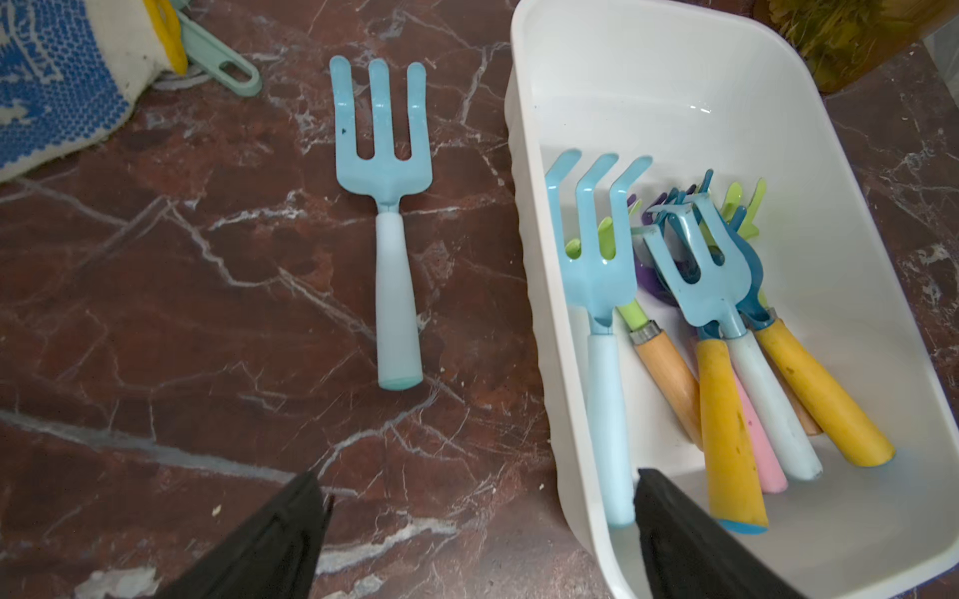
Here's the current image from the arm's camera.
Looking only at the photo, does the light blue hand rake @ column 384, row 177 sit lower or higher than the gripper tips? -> higher
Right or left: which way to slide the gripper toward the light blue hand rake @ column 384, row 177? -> left
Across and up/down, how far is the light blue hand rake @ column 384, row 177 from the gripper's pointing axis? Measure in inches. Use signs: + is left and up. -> [2.5, 2.1]
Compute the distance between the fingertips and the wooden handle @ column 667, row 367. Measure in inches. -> 7.2
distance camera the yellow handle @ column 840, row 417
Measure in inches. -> 8.6
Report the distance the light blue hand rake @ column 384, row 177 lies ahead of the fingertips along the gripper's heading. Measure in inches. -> 7.0
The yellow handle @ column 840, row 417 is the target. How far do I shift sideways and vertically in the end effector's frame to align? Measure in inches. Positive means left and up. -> [-9.4, -3.0]
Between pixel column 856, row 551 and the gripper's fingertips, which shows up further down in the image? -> pixel column 856, row 551
